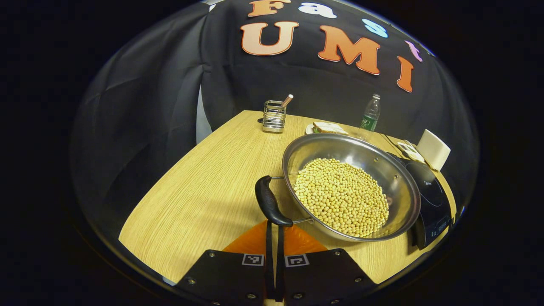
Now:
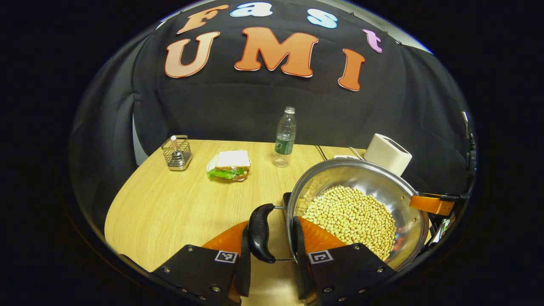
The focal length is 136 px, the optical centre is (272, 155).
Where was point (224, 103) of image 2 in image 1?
[306, 84]
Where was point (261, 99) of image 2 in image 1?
[339, 86]
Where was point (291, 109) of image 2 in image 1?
[377, 96]
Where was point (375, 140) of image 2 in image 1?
[425, 134]
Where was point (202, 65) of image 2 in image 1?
[286, 48]
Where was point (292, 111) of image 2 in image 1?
[378, 97]
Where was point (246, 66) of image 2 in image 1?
[328, 57]
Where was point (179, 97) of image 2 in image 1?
[258, 73]
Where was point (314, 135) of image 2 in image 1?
[377, 125]
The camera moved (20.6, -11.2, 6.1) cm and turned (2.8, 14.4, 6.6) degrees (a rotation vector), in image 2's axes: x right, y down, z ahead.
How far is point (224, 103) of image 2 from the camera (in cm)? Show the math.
In image 1: (306, 84)
Lens distortion: too large to triangulate
Depth by eye ≈ 58.5 cm
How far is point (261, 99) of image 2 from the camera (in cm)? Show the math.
In image 1: (339, 86)
Lens distortion: too large to triangulate
Depth by eye ≈ 58.9 cm
